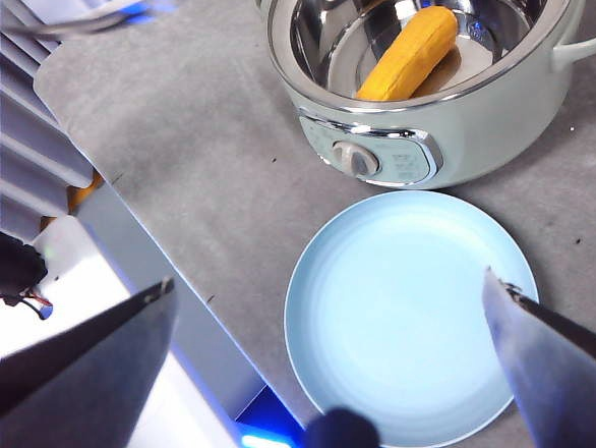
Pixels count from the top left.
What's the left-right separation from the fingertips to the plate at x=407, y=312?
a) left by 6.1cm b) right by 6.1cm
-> b
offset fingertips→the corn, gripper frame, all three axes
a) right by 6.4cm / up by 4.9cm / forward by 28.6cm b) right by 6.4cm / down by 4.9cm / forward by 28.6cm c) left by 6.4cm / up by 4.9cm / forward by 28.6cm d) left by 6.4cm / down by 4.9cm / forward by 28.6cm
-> a
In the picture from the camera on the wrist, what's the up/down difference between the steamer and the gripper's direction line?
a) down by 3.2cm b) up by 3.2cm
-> b
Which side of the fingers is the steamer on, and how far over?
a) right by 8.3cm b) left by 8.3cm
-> a
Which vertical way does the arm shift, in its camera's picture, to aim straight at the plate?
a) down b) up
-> a
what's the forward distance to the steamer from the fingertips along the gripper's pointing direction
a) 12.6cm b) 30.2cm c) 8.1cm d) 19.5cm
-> b
